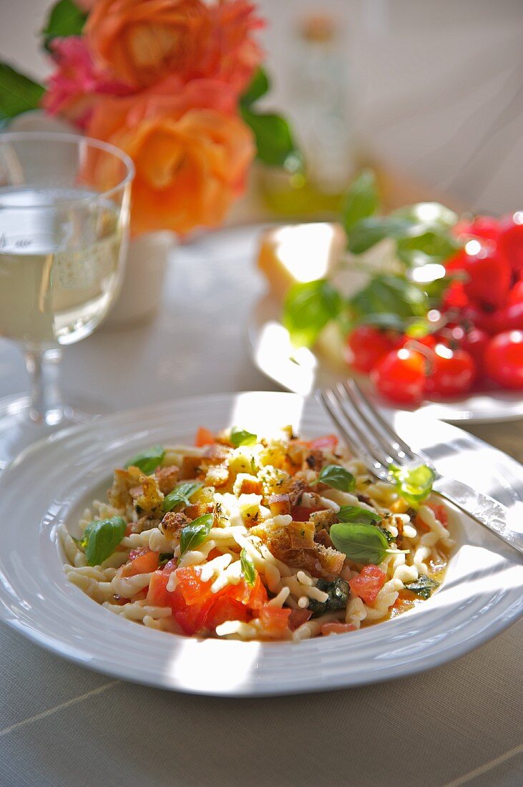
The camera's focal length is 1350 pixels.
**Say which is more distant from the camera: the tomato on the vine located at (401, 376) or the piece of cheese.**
The piece of cheese

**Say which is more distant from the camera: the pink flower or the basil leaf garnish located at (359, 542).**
The pink flower

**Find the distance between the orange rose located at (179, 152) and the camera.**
~852 millimetres

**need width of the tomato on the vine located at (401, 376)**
~33 millimetres

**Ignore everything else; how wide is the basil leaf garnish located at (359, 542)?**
~19 millimetres

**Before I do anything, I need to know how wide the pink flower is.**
~59 millimetres

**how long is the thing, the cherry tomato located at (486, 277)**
~46 millimetres

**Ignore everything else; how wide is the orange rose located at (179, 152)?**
~95 millimetres

